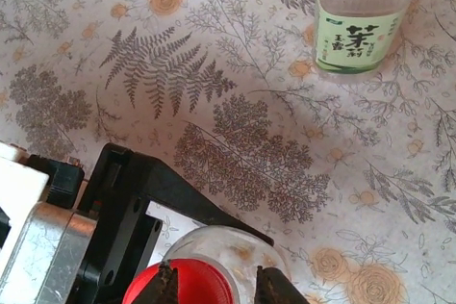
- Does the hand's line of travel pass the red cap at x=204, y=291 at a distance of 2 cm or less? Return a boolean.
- True
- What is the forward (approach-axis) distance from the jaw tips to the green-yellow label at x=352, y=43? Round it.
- 22 cm.
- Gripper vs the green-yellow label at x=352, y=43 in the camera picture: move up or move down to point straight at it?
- Up.
